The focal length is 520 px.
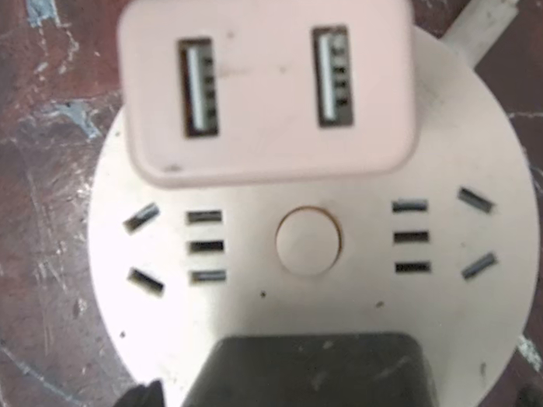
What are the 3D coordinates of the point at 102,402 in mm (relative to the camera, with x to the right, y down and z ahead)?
(-47, 52, 168)

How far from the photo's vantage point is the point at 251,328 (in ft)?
0.402

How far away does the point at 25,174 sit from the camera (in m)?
0.159

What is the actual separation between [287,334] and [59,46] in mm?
97

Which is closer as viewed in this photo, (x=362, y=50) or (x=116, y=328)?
(x=362, y=50)

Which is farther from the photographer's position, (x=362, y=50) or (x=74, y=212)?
(x=74, y=212)

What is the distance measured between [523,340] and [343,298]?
0.061 m

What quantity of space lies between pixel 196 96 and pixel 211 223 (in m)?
0.051

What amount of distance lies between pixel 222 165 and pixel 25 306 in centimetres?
11.7

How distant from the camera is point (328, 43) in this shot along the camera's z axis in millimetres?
67

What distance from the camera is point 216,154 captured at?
0.072 meters

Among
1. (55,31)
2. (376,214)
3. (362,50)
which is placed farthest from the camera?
(55,31)

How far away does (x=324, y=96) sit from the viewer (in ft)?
0.225

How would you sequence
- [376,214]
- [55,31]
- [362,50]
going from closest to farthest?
[362,50] < [376,214] < [55,31]

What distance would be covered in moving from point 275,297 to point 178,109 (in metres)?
0.059

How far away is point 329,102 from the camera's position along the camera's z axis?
6.9 centimetres

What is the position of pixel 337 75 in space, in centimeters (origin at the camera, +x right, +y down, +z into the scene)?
(0.9, -1.6, 6.8)

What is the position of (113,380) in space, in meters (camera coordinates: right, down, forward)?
(-0.044, 0.045, 0.166)

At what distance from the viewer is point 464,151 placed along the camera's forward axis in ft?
0.360

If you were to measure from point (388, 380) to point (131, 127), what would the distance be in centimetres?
6.5

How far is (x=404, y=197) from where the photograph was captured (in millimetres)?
112

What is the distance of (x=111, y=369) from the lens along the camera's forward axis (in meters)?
0.165

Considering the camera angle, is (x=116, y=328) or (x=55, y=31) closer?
(x=116, y=328)
